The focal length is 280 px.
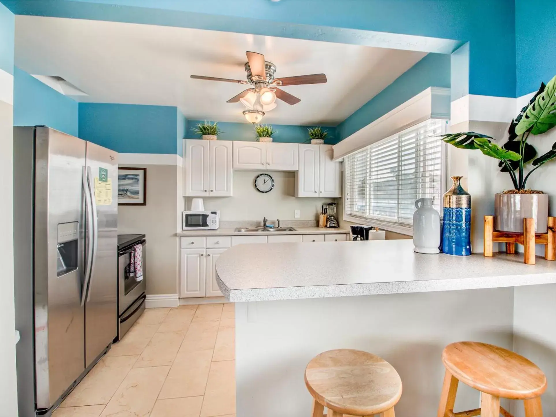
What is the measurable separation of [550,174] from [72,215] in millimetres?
2674

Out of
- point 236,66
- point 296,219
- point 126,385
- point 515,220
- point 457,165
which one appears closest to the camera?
point 515,220

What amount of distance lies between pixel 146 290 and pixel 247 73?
2.81 meters

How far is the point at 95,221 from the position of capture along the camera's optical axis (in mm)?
2001

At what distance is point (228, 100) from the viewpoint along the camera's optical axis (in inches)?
122

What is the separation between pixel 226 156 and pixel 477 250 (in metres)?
3.13

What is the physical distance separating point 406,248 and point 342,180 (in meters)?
2.65

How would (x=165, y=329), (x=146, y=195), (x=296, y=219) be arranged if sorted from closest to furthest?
(x=165, y=329), (x=146, y=195), (x=296, y=219)

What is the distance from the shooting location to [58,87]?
10.2 feet

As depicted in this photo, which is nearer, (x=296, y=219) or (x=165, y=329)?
(x=165, y=329)

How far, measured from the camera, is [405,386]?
135cm

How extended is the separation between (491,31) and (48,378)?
3.17m

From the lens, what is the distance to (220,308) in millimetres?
3513

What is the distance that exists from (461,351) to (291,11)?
1.63m

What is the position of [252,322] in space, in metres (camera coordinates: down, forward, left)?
(0.49, 1.20, 0.11)

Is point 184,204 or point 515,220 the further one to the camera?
point 184,204

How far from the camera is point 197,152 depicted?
12.5 ft

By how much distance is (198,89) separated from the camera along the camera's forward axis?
2980 millimetres

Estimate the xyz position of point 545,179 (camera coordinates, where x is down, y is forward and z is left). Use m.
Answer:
(-0.14, 1.26, -1.25)

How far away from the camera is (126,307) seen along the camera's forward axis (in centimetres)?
283

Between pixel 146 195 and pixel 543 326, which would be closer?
pixel 543 326

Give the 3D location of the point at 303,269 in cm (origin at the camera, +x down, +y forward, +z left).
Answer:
(23, 107, -10)

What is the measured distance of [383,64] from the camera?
7.52ft
